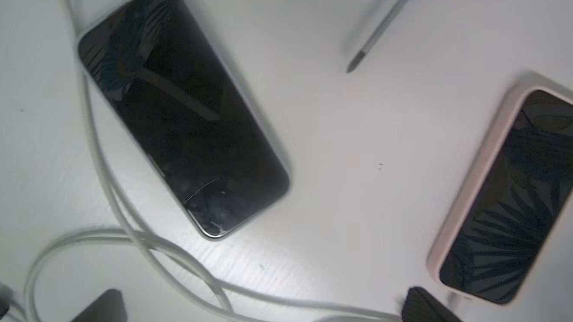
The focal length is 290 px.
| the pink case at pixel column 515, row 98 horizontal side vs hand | right |
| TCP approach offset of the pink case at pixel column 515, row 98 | 0.129 m |
